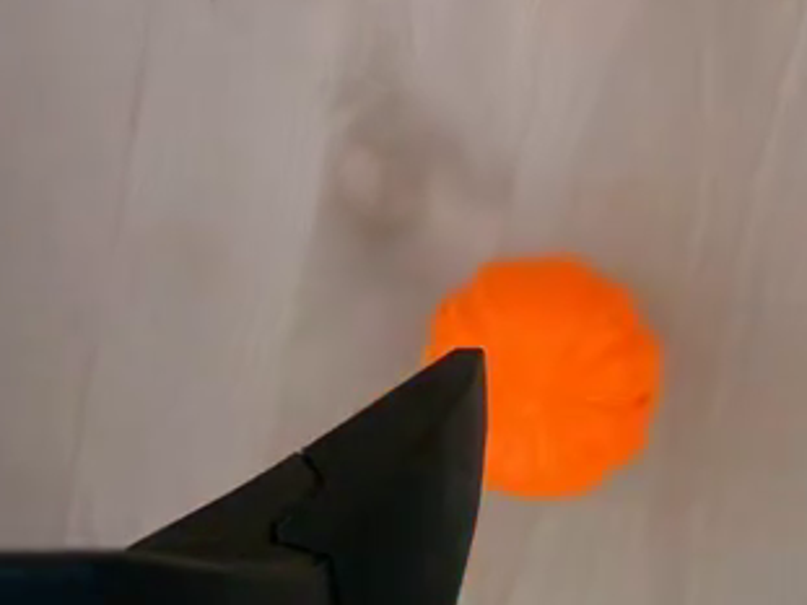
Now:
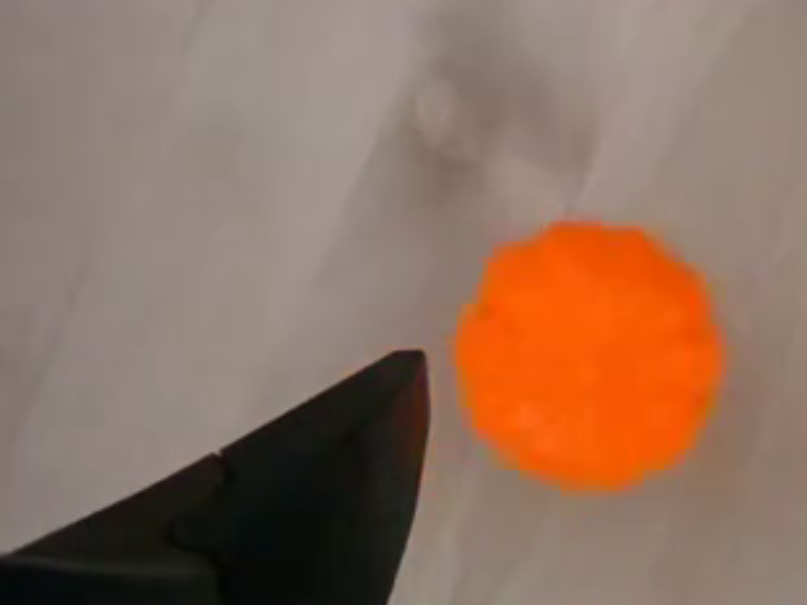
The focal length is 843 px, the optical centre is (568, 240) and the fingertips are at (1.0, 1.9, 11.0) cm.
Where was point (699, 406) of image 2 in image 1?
[643, 408]
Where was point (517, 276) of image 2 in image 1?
[462, 319]
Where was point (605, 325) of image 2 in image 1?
[544, 353]
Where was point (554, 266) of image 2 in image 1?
[492, 305]
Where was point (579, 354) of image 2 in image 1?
[525, 383]
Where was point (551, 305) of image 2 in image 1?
[495, 341]
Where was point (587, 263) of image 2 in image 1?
[521, 298]
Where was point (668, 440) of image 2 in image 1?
[617, 446]
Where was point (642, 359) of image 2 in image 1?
[581, 379]
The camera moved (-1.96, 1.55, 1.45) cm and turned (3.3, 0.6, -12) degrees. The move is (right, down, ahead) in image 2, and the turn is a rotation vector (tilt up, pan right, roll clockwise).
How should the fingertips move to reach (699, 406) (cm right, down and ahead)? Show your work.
Same point in image 1: (643, 408)
Lens distortion: small
Without the rotation = (643, 408) rotated by (-3.3, -0.6, 12) degrees = (593, 470)
Shift in x = 593 - 699 = -106 px
Pixels from centre = 593 - 568 = 25 px
Depth = (focal length * move right - pixels from centre * move ahead) / shift = (843 * (-1.96) - 25 * 1.45) / (-106) = (-1652.28 - 36.25) / (-106) = -1688.53 / (-106) = 15.9 cm
Right of the camera = (x - centre x) * depth / focal length = (699 - 568) * 15.9 / 843 = 2.5 cm
Down from the camera = (y - centre y) * depth / focal length = (406 - 240) * 15.9 / 843 = 3.1 cm
From the fingertips = (right, down, depth) - fingertips = (2.5, 3.1, 15.9) - (1.0, 1.9, 11.0) = (1.5, 1.2, 4.9) cm
Between the fingers? no
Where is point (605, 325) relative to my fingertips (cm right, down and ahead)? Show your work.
Same point in image 1: (544, 353)
Lens distortion: small
Without the rotation = (544, 353) rotated by (-3.3, -0.6, 12) degrees = (507, 394)
Shift in x = 507 - 605 = -98 px
Pixels from centre = 507 - 568 = -61 px
Depth = (focal length * move right - pixels from centre * move ahead) / shift = (843 * (-1.96) - (-61) * 1.45) / (-98) = (-1652.28 - (-88.45)) / (-98) = -1563.83 / (-98) = 16.0 cm
Right of the camera = (x - centre x) * depth / focal length = (605 - 568) * 16.0 / 843 = 0.7 cm
Down from the camera = (y - centre y) * depth / focal length = (325 - 240) * 16.0 / 843 = 1.6 cm
From the fingertips = (right, down, depth) - fingertips = (0.7, 1.6, 16.0) - (1.0, 1.9, 11.0) = (-0.3, -0.3, 5.0) cm
Between the fingers? no
